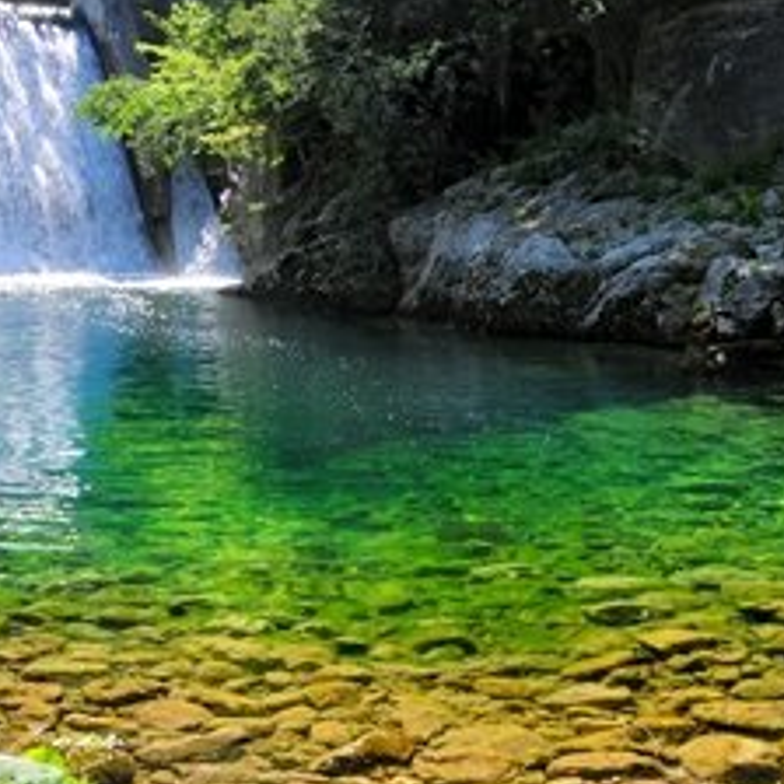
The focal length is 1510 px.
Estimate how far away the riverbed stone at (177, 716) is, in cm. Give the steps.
Edges: (131, 711), (213, 717)
Physical span ≈ 30.8 cm
Span in the image = √((213 − 131)² + (717 − 711)²) = 82 px
Depth = focal length × physical span ÷ span in the image = 1510 × 30.8 ÷ 82 = 567.2 cm
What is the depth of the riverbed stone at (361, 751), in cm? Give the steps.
Edges: (319, 761), (418, 742)
Physical span ≈ 35.2 cm
Span in the image = √((418 − 319)² + (761 − 742)²) = 101 px
Depth = focal length × physical span ÷ span in the image = 1510 × 35.2 ÷ 101 = 526.3 cm
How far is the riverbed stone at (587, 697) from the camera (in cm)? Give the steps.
Edges: (542, 697), (632, 698)
Physical span ≈ 35.6 cm
Span in the image = √((632 − 542)² + (698 − 697)²) = 90 px
Depth = focal length × physical span ÷ span in the image = 1510 × 35.6 ÷ 90 = 597.3 cm
